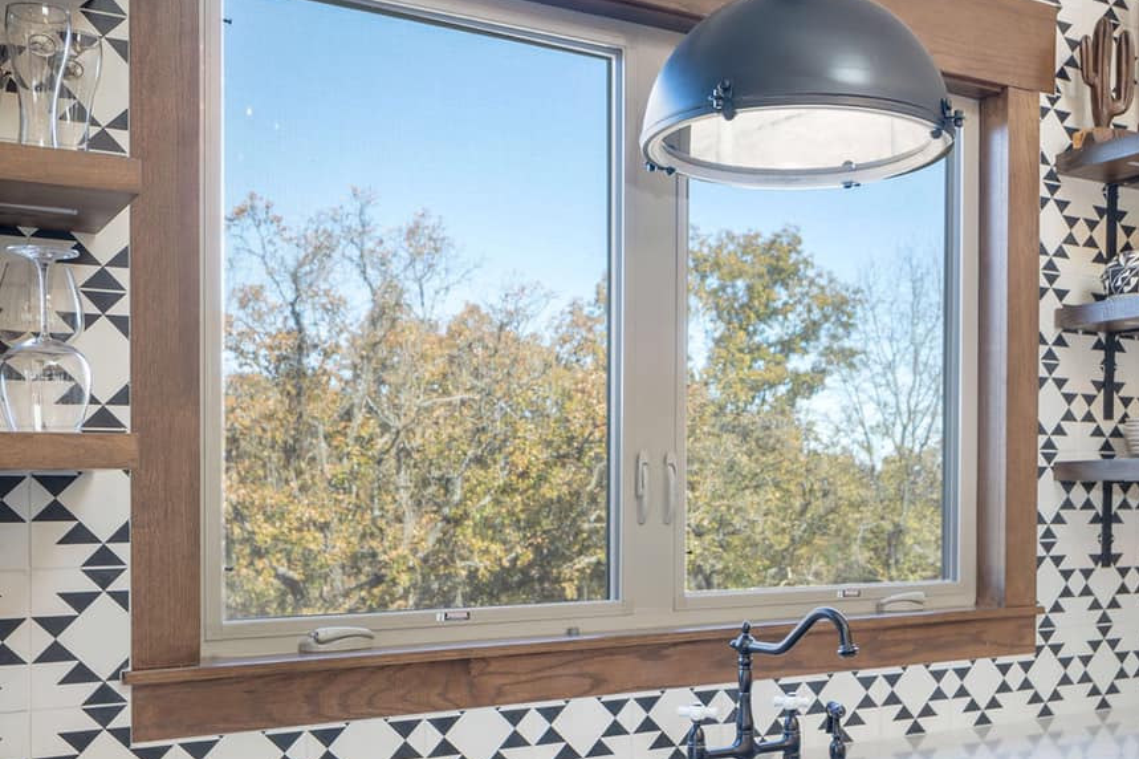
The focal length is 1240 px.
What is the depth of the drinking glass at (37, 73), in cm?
157.5
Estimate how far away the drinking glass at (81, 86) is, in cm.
162.2
